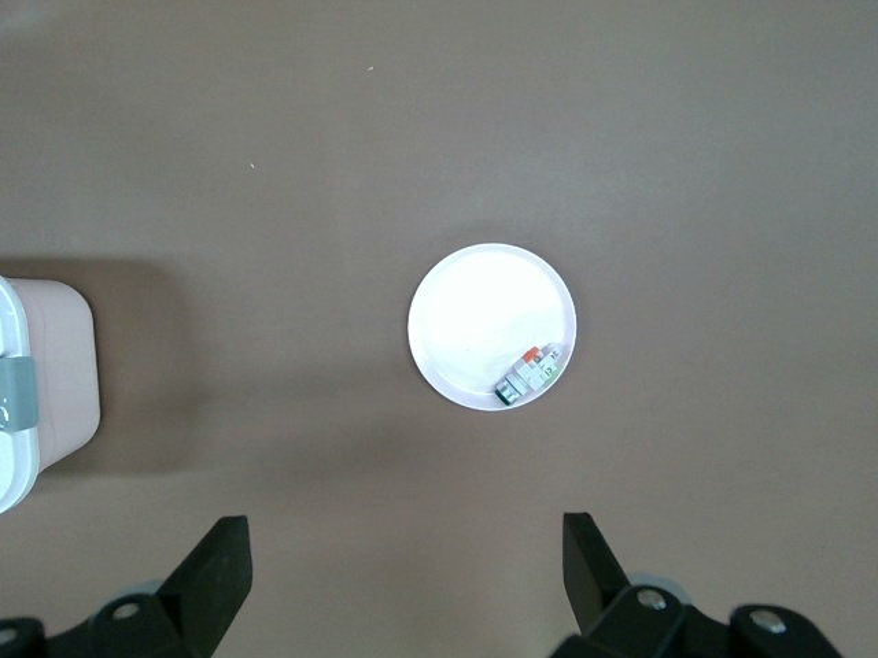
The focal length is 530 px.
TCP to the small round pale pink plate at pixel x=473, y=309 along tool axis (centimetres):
44
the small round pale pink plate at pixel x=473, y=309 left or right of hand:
right
